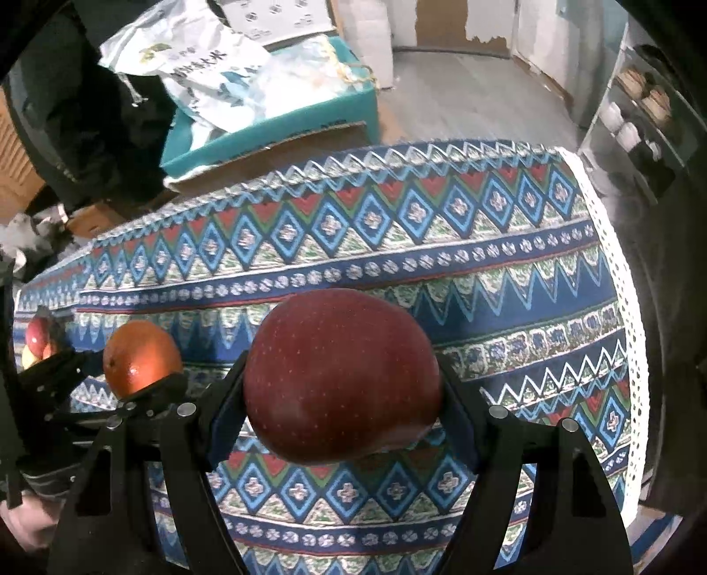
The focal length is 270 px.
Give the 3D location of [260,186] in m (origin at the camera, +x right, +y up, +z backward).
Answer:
(-0.072, 0.088, -0.221)

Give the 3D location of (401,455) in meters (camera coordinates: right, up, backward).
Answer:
(0.040, -0.115, -0.157)

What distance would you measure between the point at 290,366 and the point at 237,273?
0.535 feet

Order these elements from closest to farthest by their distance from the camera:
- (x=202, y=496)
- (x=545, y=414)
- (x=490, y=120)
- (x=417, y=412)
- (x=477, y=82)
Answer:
(x=202, y=496) < (x=417, y=412) < (x=545, y=414) < (x=490, y=120) < (x=477, y=82)

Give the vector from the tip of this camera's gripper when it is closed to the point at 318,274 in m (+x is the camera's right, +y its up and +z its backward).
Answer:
(-0.019, 0.045, -0.082)

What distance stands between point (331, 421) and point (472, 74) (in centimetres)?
139.4

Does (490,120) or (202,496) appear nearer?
(202,496)

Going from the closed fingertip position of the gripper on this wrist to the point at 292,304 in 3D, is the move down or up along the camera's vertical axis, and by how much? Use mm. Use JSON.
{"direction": "up", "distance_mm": 30}

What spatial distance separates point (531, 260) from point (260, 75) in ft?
1.405

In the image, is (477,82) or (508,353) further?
(477,82)

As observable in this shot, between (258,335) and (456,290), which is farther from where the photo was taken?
(456,290)

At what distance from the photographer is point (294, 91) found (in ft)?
1.090

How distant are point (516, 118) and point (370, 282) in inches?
40.02

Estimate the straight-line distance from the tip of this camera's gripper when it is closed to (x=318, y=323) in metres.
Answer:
0.050

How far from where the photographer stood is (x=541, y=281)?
0.561 ft

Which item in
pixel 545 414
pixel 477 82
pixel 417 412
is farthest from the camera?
pixel 477 82

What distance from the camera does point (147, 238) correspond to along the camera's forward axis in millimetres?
240

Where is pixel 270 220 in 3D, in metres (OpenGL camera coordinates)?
(-0.061, 0.056, -0.220)

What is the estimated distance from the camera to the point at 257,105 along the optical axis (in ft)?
1.133

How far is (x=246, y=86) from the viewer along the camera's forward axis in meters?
0.339

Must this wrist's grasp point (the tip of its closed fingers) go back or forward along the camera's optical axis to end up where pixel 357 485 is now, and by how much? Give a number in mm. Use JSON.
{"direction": "forward", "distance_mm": 23}

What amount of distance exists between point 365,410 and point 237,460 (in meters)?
0.162

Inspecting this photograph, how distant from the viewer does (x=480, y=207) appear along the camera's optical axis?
197mm

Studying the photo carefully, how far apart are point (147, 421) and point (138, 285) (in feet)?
0.752

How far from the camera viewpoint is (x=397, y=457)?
157mm

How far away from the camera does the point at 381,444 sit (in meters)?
0.081

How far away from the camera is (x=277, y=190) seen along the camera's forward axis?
0.726 ft
